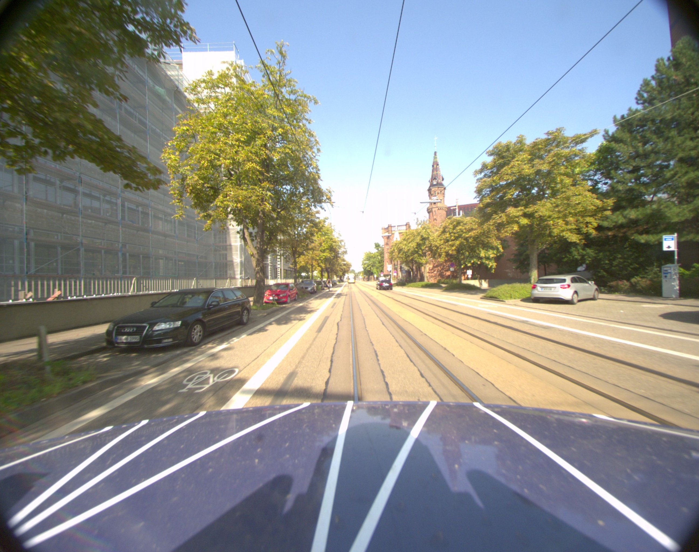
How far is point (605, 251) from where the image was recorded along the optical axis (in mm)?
15772

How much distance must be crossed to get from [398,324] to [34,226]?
20.9 meters

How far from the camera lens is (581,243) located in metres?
15.6

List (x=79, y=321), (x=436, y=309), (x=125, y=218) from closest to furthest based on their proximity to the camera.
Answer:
(x=79, y=321) → (x=436, y=309) → (x=125, y=218)

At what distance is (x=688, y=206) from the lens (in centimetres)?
1268

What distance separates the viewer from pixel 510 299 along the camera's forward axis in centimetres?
1437

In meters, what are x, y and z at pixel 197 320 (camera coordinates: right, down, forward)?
(-3.98, 1.09, 6.38)

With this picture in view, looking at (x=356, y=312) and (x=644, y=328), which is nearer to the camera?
(x=644, y=328)

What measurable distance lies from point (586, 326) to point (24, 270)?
80.2ft

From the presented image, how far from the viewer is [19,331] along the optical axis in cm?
657

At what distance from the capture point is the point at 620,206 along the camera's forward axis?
15.0m

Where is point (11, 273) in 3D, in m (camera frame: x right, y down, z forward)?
(-16.36, -0.27, 11.82)

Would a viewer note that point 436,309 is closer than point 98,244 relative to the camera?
Yes

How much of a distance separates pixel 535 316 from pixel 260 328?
34.8 ft

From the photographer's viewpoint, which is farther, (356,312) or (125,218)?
(125,218)

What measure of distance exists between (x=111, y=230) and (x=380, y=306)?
20.9 m

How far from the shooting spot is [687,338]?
6250 mm

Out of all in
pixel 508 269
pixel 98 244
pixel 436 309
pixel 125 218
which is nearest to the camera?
pixel 436 309

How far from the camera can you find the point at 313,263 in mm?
34000

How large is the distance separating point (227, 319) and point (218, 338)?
2.04ft

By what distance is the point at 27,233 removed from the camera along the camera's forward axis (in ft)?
40.8

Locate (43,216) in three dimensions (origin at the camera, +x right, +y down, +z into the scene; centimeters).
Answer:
(-1637, -331, 1306)

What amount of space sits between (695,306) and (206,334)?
1862cm
